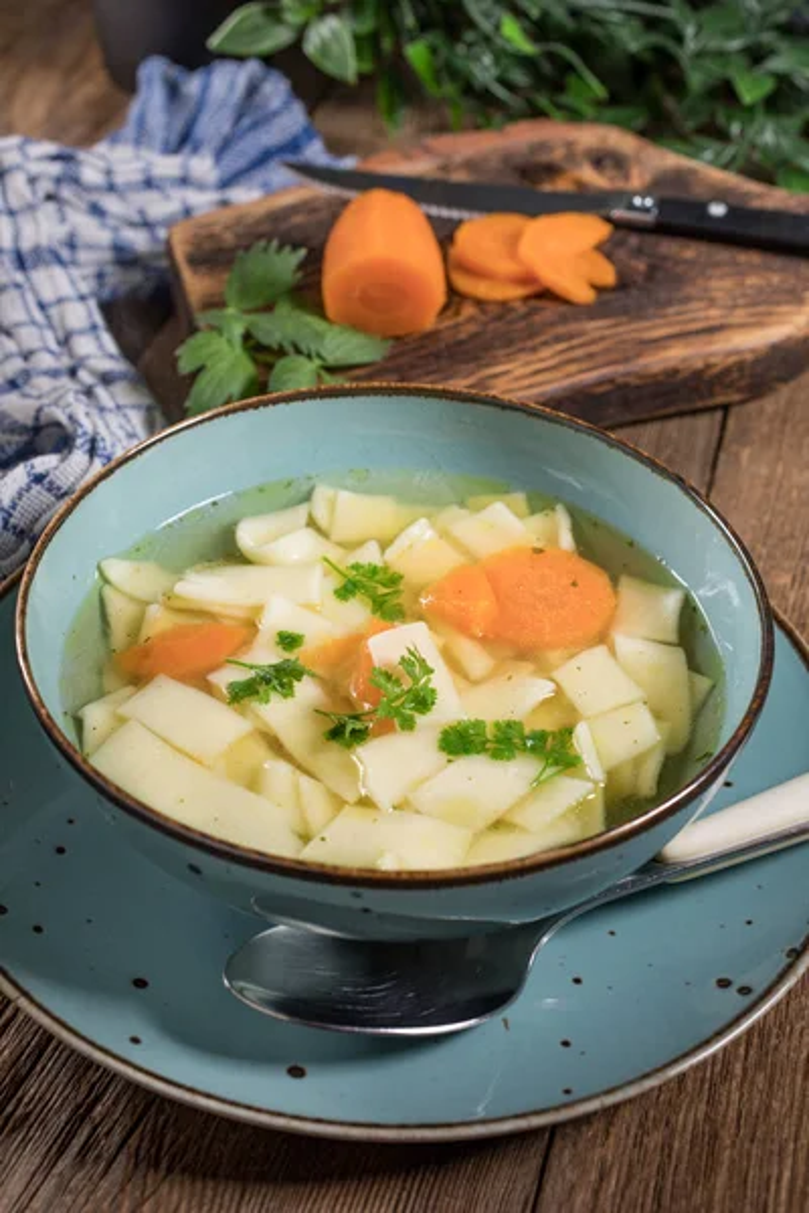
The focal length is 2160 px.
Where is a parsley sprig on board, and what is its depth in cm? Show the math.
Position in the image: (265, 334)
Endpoints: (178, 360), (389, 342)
Apparent size = √((389 − 178)² + (360 − 342)²) = 212 px
Physical size ≈ 6.8 cm
Depth = focal length × physical size / apparent size = 2160 × 6.8 / 212 = 69.3 cm
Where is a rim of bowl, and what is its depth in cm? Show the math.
Position in the image: (421, 874)
Endpoints: (21, 656), (767, 674)
Apparent size = √((767 − 21)² + (674 − 656)²) = 746 px
Physical size ≈ 15.3 cm
Depth = focal length × physical size / apparent size = 2160 × 15.3 / 746 = 44.3 cm
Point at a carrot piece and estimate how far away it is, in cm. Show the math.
Position in the image: (383, 267)
Endpoints: (373, 191), (393, 336)
Apparent size = √((393 − 373)² + (336 − 191)²) = 146 px
Physical size ≈ 4.8 cm
Depth = focal length × physical size / apparent size = 2160 × 4.8 / 146 = 71.0 cm
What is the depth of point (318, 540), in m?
0.57
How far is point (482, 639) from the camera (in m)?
0.54
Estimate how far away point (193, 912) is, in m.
0.50
